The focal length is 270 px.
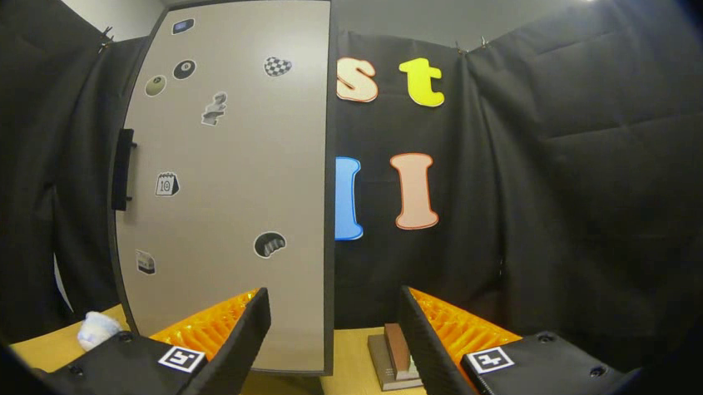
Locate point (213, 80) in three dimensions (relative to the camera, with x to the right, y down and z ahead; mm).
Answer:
(-226, -217, 353)

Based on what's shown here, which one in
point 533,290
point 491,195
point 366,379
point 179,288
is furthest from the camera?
point 491,195

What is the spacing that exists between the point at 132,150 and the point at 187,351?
426 millimetres

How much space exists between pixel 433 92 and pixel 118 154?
3.571ft

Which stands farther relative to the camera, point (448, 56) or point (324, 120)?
point (448, 56)

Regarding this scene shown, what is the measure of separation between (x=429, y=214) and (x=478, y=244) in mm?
224

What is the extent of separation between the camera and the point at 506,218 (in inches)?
29.29

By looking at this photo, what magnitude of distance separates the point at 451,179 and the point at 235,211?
32.27 inches

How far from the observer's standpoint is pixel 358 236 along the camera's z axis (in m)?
0.993

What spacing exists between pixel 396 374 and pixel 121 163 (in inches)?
25.50

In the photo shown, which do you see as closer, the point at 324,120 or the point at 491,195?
the point at 324,120

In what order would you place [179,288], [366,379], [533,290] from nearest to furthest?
[179,288] → [366,379] → [533,290]

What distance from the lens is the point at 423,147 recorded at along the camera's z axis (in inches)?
38.65

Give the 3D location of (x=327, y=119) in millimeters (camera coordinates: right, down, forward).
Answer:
(-35, -132, 377)

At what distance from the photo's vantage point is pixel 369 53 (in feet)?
3.318

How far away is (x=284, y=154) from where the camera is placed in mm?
363

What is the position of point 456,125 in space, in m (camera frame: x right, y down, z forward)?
(0.421, -0.315, 0.958)

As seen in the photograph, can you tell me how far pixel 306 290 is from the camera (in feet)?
1.145

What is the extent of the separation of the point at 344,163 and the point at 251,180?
0.674 m

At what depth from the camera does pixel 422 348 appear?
0.319ft

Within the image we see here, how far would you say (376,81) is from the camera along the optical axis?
3.288 feet

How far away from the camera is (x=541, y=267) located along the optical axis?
1.983 ft

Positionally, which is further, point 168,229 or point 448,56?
point 448,56
